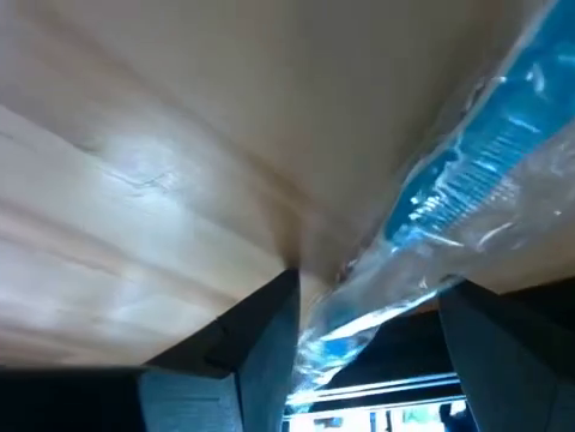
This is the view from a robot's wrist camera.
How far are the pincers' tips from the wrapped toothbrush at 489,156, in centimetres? About 5.8 cm.
